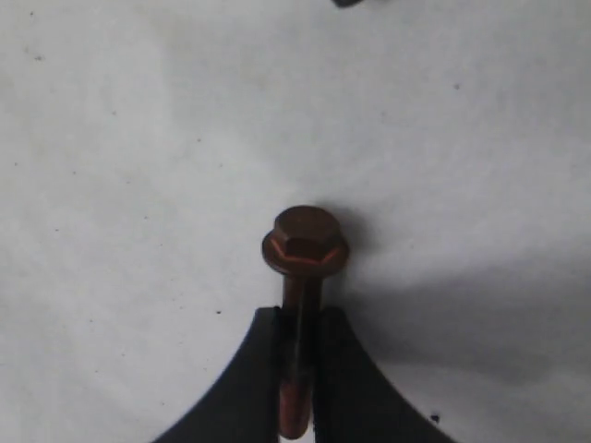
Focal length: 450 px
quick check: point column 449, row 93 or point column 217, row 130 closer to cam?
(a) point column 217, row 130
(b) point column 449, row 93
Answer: b
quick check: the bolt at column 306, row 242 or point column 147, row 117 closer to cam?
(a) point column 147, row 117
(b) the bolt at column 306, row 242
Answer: b
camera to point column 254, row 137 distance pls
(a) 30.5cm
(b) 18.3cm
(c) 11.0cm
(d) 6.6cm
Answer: c
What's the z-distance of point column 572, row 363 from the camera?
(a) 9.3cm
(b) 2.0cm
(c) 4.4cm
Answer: a
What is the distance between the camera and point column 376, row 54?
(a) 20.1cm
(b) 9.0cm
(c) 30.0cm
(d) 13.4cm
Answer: b
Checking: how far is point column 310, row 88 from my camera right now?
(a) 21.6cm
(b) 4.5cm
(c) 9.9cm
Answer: c
